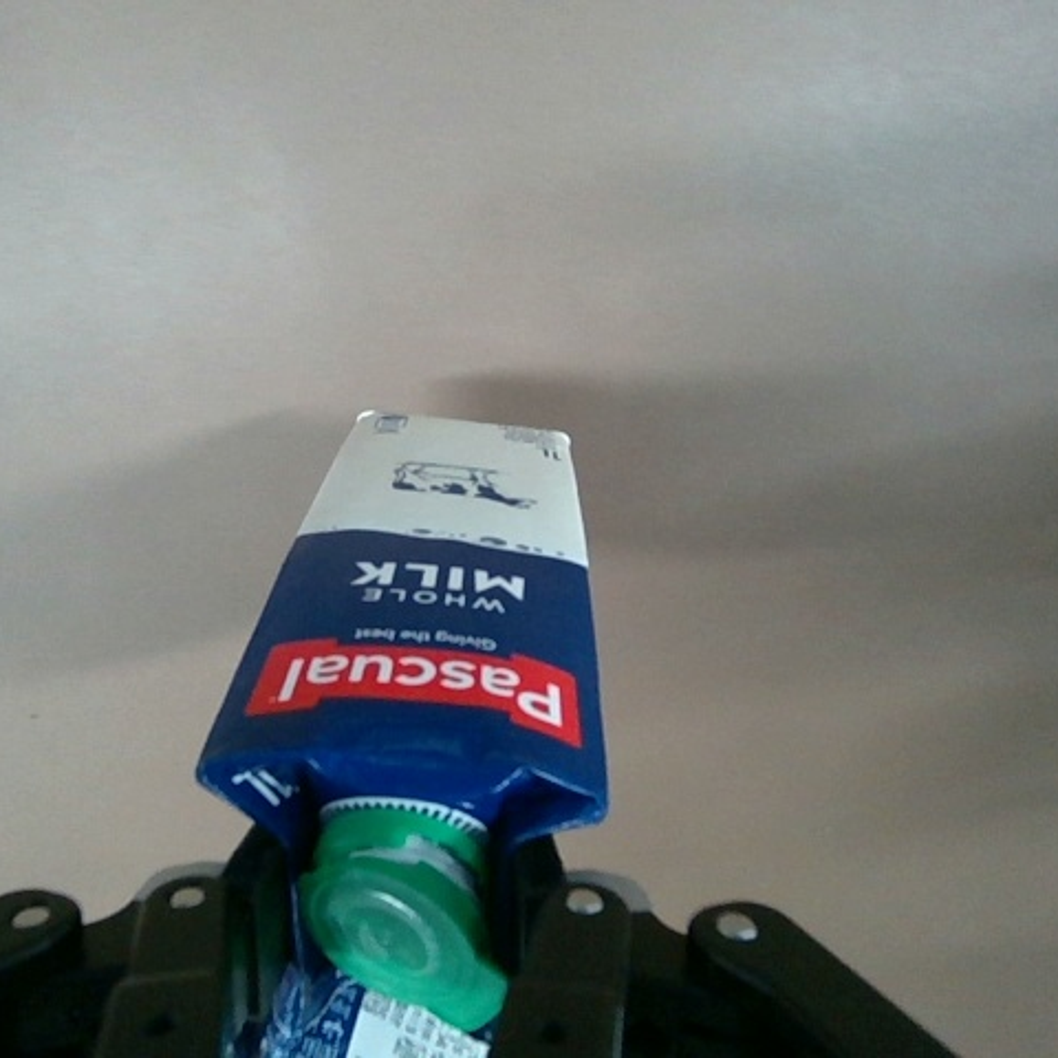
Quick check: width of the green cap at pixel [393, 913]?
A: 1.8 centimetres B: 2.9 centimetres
B: 2.9 centimetres
